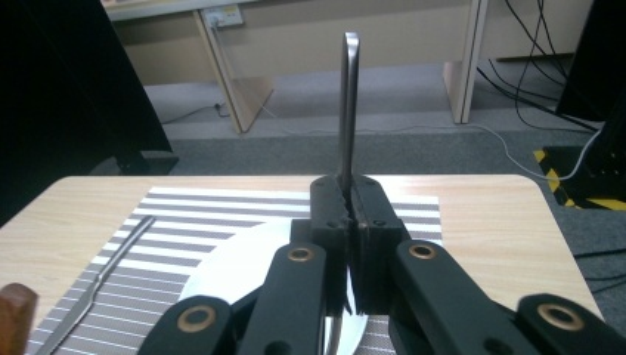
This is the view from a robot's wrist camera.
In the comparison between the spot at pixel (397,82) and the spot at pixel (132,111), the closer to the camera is the spot at pixel (132,111).
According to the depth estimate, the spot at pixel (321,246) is 0.08 m from the camera.
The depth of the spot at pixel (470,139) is 1.53 m.
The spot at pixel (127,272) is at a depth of 0.40 m.
